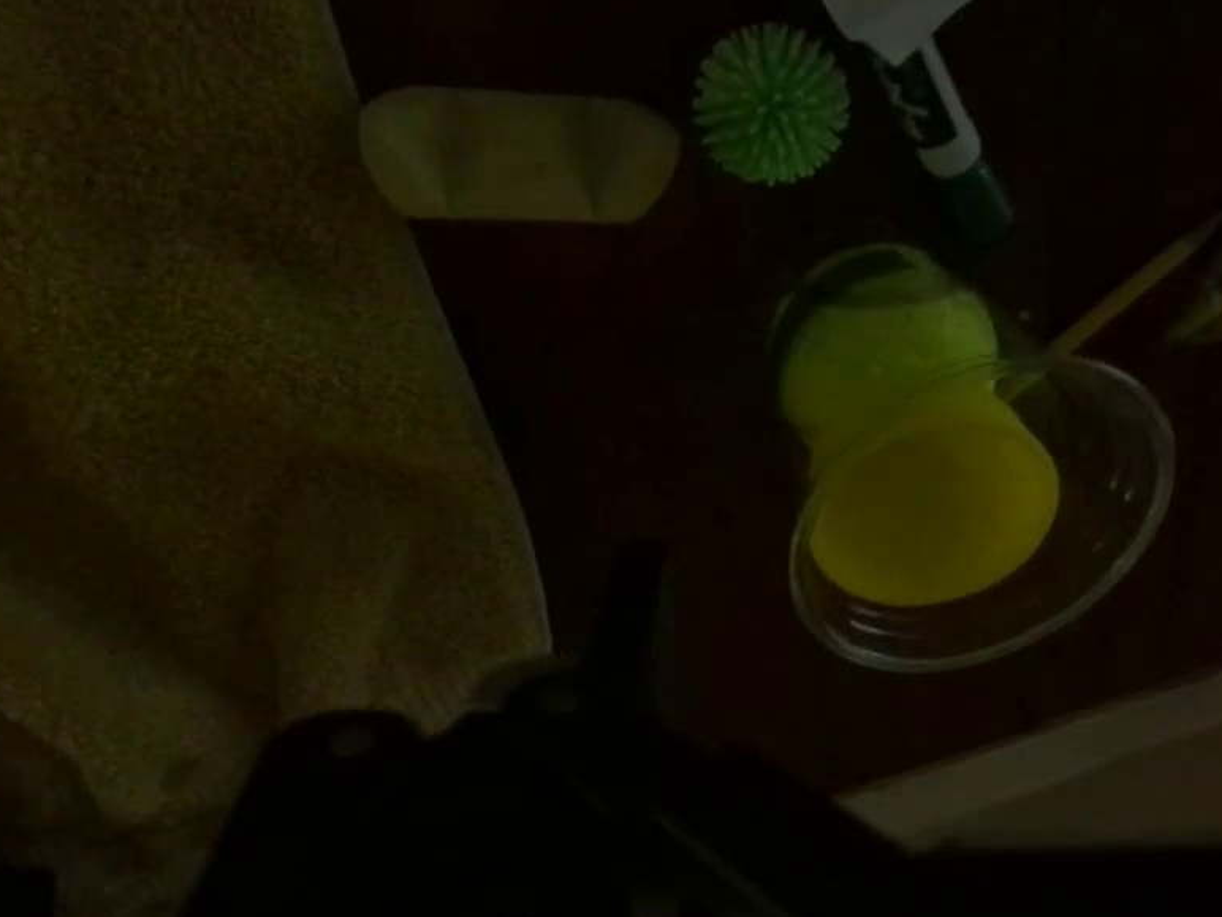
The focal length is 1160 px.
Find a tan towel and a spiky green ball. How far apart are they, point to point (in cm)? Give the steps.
Tan towel: pixel (125, 468), depth ≈ 30.6 cm
Spiky green ball: pixel (773, 83), depth ≈ 28.1 cm
Difference across the image ≈ 19.5 cm
Depth difference = 30.6 − 28.1 = 2.5 cm
Straight-line distance = √(difference across the image² + depth difference²) = √(19.5² + 2.5²) = 19.7 cm
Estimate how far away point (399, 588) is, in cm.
36.3
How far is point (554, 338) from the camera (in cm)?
33.1
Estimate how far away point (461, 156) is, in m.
0.277
